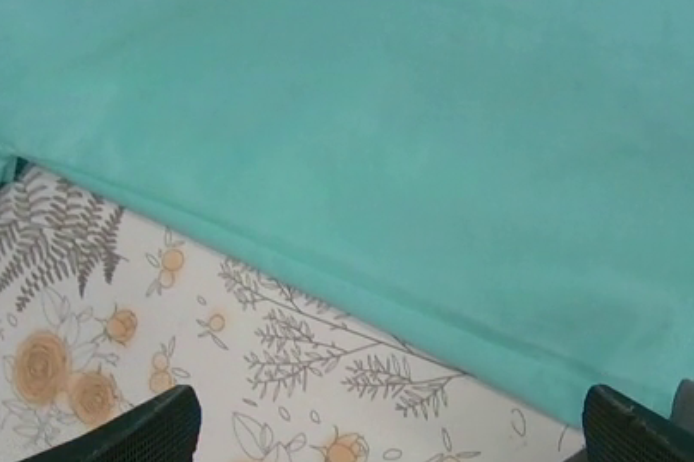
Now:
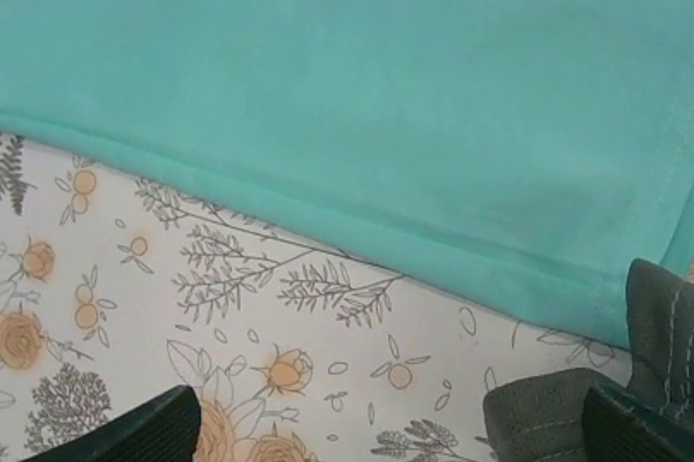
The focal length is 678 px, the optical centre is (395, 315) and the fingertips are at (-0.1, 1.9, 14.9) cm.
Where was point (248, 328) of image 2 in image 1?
[311, 409]
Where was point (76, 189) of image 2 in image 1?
[164, 265]
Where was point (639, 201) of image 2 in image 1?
[678, 324]
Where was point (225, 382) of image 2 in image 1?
[285, 457]
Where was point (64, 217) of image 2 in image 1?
[150, 289]
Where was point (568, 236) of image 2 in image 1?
[610, 349]
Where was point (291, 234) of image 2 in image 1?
[359, 326]
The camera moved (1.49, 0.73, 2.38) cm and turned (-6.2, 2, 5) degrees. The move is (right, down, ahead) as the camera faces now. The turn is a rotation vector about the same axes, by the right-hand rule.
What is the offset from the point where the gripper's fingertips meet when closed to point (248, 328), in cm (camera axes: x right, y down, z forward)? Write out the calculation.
Match in image 1: (311, 409)
Lens distortion: small
With the camera's turn undone = (311, 409) rotated by (6.2, -2, -5) degrees = (293, 343)
Shift in x = 293 − 248 = 45 px
Pixels from centre = 293 − 395 = -102 px
Depth = (focal length × move right − pixels from centre × move ahead) ÷ shift = (678 × 1.49 − (-102) × 2.38) ÷ 45 = (1010.22 − (-242.76)) ÷ 45 = 1252.98 ÷ 45 = 27.8 cm
Right of the camera = (x − centre x) × depth ÷ focal length = (248 − 395) × 27.8 ÷ 678 = -6.0 cm
Down from the camera = (y − centre y) × depth ÷ focal length = (328 − 315) × 27.8 ÷ 678 = 0.5 cm
Offset = (right, down, depth) − fingertips = (-6.0, 0.5, 27.8) − (-0.1, 1.9, 14.9) = (-5.9, -1.4, 12.9) cm
If I closed now, would that point be between the fingertips? no
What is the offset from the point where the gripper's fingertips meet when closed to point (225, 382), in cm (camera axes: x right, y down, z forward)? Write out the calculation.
Match in image 1: (285, 457)
Lens distortion: small
With the camera's turn undone = (285, 457) rotated by (6.2, -2, -5) degrees = (272, 392)
Shift in x = 272 − 225 = 47 px
Pixels from centre = 272 − 395 = -123 px
Depth = (focal length × move right − pixels from centre × move ahead) ÷ shift = (678 × 1.49 − (-123) × 2.38) ÷ 47 = (1010.22 − (-292.74)) ÷ 47 = 1302.96 ÷ 47 = 27.7 cm
Right of the camera = (x − centre x) × depth ÷ focal length = (225 − 395) × 27.7 ÷ 678 = -6.9 cm
Down from the camera = (y − centre y) × depth ÷ focal length = (382 − 315) × 27.7 ÷ 678 = 2.7 cm
Offset = (right, down, depth) − fingertips = (-6.9, 2.7, 27.7) − (-0.1, 1.9, 14.9) = (-6.8, 0.8, 12.8) cm
If I closed now, would that point be between the fingertips? no
